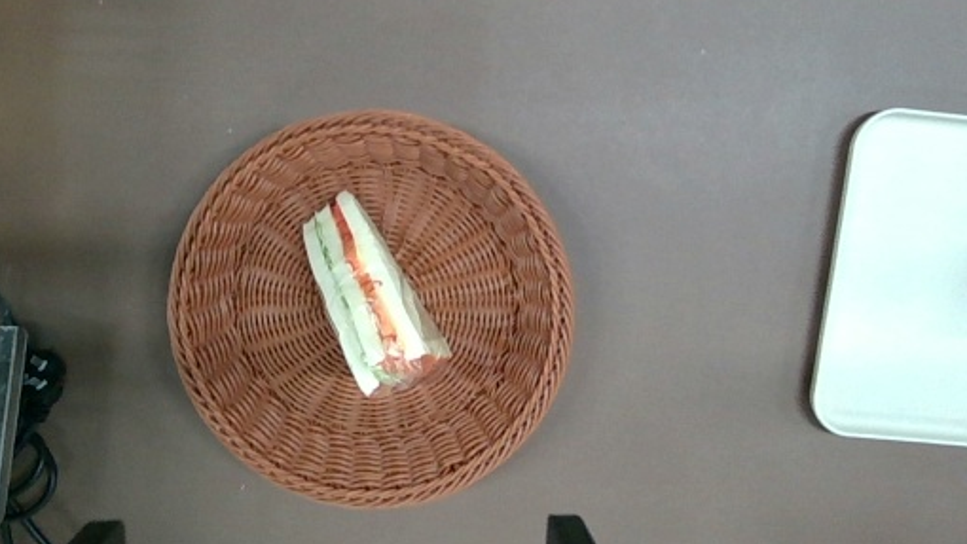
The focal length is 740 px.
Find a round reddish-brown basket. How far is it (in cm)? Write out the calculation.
Pixel: (239, 393)
Opposite edges: (167, 309), (573, 309)
Span in pixels = 573 - 167 = 406 px
True span ≈ 29.2 cm
Distance = focal length × true span / span in pixels = 740 × 29.2 / 406 = 53.2 cm
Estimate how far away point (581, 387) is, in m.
0.595
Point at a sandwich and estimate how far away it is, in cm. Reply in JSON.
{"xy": [370, 296], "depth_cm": 48.3}
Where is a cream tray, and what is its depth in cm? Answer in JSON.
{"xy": [930, 336], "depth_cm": 59.3}
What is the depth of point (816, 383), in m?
0.593
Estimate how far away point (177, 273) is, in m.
0.523
